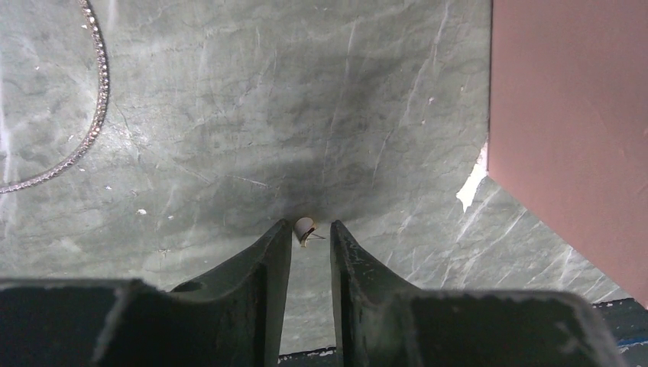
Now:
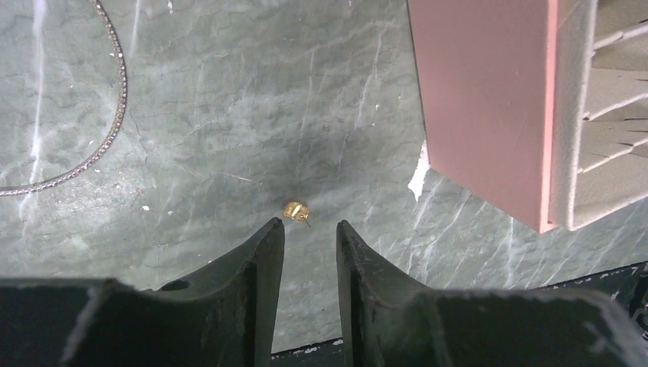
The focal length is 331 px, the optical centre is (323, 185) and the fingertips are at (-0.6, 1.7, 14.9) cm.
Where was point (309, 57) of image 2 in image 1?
[348, 34]
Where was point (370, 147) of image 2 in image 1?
[416, 149]
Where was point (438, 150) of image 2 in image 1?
[500, 154]
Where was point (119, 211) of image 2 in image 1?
[112, 214]
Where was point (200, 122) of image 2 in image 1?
[204, 116]
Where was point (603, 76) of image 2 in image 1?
out of view
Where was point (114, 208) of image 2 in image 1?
[105, 211]
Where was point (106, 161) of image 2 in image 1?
[91, 159]
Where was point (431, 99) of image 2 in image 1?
[504, 92]
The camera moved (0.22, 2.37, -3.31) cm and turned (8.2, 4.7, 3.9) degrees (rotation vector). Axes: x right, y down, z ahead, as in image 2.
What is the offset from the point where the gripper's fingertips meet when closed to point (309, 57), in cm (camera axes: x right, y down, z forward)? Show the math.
Match in image 1: (348, 34)
Lens distortion: small
Corrected for the turn = (348, 34) rotated by (-8.2, -4.7, -3.9) degrees = (312, 88)
Disparity in y = 88 − 57 = 31 px
Pixels from centre = 88 − 185 = -97 px
Depth = (focal length × move down − pixels from centre × move ahead) ÷ disparity = (331 × 2.37 − (-97) × (-3.31)) ÷ 31 = (784.47 − 321.07) ÷ 31 = 463.4 ÷ 31 = 14.9 cm
Right of the camera = (x − centre x) × depth ÷ focal length = (309 − 323) × 14.9 ÷ 331 = -0.6 cm
Down from the camera = (y − centre y) × depth ÷ focal length = (57 − 185) × 14.9 ÷ 331 = -5.8 cm
From the fingertips = (right, down, depth) − fingertips = (-0.6, -5.8, 14.9) − (-0.6, 1.7, 14.9) = (0.0, -7.5, 0.0) cm
Between the fingers? no
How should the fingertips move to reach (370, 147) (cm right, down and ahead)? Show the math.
Match in image 1: (416, 149)
Lens distortion: small
Corrected for the turn = (416, 149) rotated by (-8.2, -4.7, -3.9) degrees = (386, 192)
Disparity in y = 192 − 147 = 45 px
Pixels from centre = 192 − 185 = 7 px
Depth = (focal length × move down − pixels from centre × move ahead) ÷ disparity = (331 × 2.37 − 7 × (-3.31)) ÷ 45 = (784.47 − (-23.17)) ÷ 45 = 807.64 ÷ 45 = 17.9 cm
Right of the camera = (x − centre x) × depth ÷ focal length = (370 − 323) × 17.9 ÷ 331 = 2.5 cm
Down from the camera = (y − centre y) × depth ÷ focal length = (147 − 185) × 17.9 ÷ 331 = -2.1 cm
From the fingertips = (right, down, depth) − fingertips = (2.5, -2.1, 17.9) − (-0.6, 1.7, 14.9) = (3.1, -3.8, 3.0) cm
Between the fingers? no
